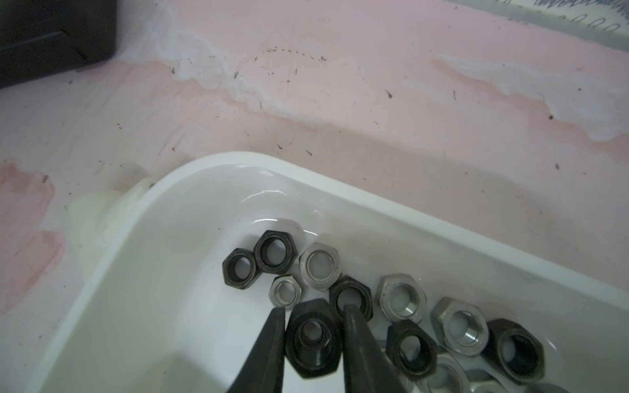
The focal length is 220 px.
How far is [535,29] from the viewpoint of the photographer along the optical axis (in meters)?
0.182

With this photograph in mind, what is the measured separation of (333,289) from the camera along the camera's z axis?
12.5 cm

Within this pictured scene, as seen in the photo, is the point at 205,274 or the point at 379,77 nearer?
the point at 205,274

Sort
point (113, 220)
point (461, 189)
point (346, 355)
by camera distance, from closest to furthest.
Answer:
point (346, 355), point (113, 220), point (461, 189)

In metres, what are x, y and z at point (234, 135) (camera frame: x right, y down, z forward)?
(-0.060, -0.042, 0.172)

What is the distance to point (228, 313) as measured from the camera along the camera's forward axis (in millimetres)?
136

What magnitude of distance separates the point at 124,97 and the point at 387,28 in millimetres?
233

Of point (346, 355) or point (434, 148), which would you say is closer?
point (346, 355)

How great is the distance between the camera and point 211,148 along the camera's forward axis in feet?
0.556

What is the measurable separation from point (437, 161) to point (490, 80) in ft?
0.262

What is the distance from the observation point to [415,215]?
0.267 feet

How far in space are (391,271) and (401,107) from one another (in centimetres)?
11.3

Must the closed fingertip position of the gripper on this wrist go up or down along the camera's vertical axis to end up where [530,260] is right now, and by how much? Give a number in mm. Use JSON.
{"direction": "up", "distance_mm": 29}

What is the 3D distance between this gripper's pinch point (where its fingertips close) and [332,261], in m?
0.039

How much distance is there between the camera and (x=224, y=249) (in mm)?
146

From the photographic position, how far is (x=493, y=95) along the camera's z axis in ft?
0.548

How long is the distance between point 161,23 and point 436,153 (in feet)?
0.879

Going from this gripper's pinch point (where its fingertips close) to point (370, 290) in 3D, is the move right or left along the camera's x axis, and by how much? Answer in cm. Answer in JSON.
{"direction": "right", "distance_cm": 3.3}

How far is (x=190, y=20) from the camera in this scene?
20.8cm

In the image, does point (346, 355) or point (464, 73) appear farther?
point (464, 73)

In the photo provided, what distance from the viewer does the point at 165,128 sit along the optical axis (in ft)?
0.580

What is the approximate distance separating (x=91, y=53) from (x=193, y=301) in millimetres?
216

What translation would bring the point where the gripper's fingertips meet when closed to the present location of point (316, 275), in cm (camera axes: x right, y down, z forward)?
(0.2, -0.5, 3.6)

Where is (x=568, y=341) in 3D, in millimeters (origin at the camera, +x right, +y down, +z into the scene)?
(140, 75, 119)

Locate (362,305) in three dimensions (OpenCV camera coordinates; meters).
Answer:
(0.029, 0.059, 0.124)

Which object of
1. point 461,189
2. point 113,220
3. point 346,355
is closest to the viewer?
point 346,355

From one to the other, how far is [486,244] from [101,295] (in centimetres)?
15.8
